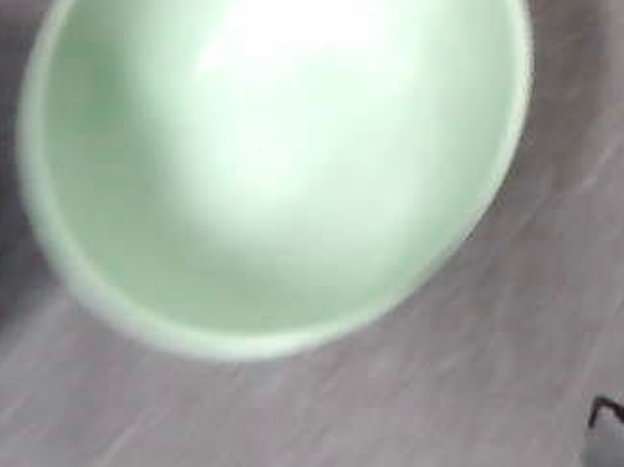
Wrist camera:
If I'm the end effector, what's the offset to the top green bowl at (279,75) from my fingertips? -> 0.3cm left / 2.5cm up / 16.7cm forward
